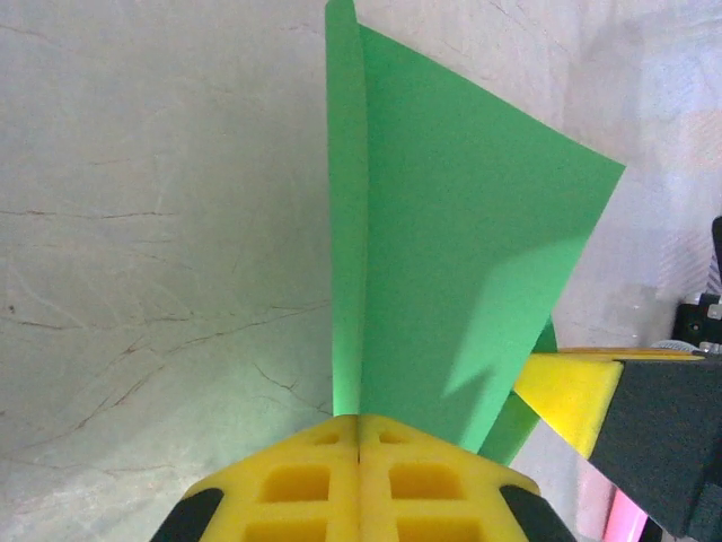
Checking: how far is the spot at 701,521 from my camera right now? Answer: 13.8 centimeters.
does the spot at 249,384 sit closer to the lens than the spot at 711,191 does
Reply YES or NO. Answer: YES.
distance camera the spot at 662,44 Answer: 33.0 centimeters.
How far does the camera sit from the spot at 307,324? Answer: 13.9 centimeters.
